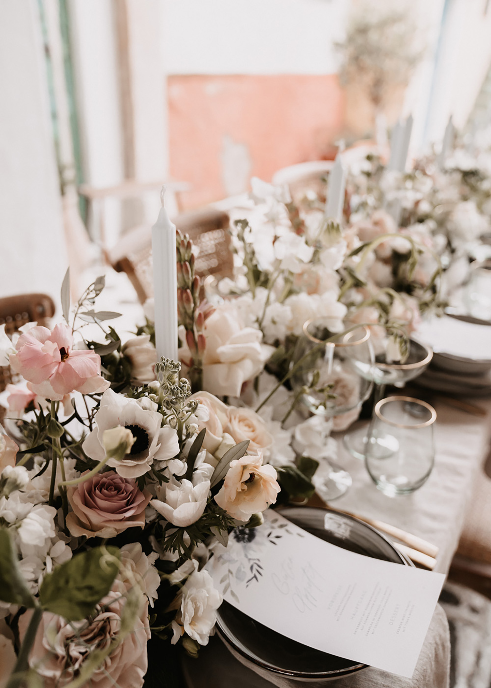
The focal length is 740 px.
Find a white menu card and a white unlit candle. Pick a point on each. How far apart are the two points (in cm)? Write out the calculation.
White menu card: pixel (326, 595), depth ≈ 65.4 cm
White unlit candle: pixel (164, 284), depth ≈ 63.3 cm
Gap across the image ≈ 30.9 cm
Depth gap = 65.4 − 63.3 = 2.1 cm
Total distance = √(gap across the image² + depth gap²) = √(30.9² + 2.1²) = 31.0 cm
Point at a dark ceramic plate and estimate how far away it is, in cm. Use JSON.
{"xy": [281, 647], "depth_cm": 63.1}
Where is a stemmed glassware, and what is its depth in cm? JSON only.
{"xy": [333, 380], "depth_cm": 83.9}
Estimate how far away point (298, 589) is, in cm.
65.9
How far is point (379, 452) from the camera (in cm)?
84.1
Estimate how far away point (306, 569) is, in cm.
67.7
